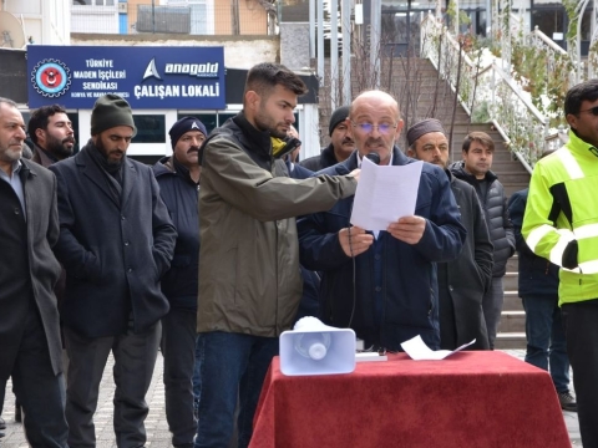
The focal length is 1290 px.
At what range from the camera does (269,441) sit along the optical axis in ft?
16.1

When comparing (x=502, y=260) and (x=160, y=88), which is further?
(x=160, y=88)

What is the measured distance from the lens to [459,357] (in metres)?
5.44

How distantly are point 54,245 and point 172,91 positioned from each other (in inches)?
602

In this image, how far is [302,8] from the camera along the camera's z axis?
121 ft

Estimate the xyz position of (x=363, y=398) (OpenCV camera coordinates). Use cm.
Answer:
(25, 67, 495)

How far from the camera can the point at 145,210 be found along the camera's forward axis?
7845 mm

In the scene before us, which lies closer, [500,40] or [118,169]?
[118,169]

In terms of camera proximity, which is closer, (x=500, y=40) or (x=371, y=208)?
(x=371, y=208)

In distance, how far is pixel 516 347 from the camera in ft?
51.3

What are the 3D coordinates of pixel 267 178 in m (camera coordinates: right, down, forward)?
(-0.15, -0.21, 5.88)

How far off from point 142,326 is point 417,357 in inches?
102

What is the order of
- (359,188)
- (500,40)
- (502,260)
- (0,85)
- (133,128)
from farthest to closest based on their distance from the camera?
(500,40)
(0,85)
(502,260)
(133,128)
(359,188)

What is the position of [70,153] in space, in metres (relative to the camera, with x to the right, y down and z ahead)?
(-1.57, -0.48, 8.86)

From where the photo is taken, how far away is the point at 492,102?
2492 cm

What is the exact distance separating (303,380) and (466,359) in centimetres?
80

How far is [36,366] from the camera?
6.70 metres

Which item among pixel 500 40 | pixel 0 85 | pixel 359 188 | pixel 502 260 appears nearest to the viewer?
pixel 359 188

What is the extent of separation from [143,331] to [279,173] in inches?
67.2

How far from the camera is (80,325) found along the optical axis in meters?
7.44

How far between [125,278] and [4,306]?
1102 mm

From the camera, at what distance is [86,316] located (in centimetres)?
743

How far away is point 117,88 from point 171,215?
13.9 meters
